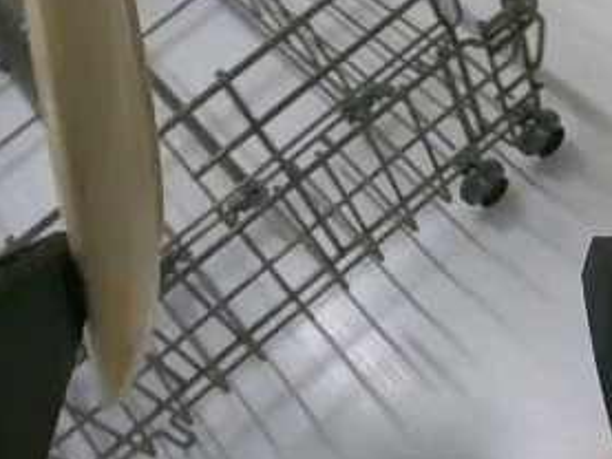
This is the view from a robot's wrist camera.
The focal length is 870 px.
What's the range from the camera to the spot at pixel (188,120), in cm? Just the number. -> 71.1
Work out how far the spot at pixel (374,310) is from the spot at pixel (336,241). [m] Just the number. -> 0.052
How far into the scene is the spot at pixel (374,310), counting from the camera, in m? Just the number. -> 0.590
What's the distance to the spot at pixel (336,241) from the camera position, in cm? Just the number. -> 58.7
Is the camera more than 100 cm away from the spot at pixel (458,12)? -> No
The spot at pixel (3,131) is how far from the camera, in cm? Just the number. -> 77.7
